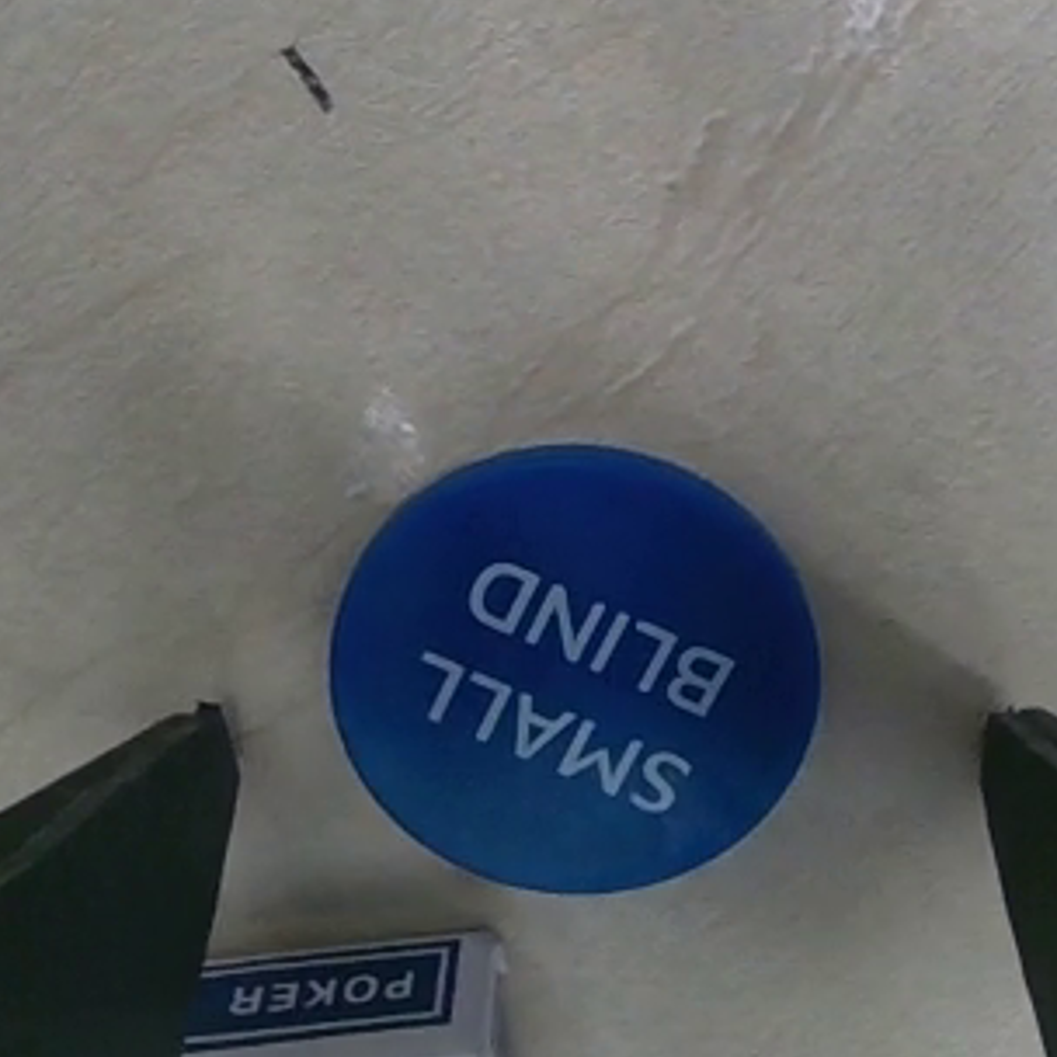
Operator: How wide should I open the fingers to get around the round blue disc?
Robot: roughly 48 millimetres
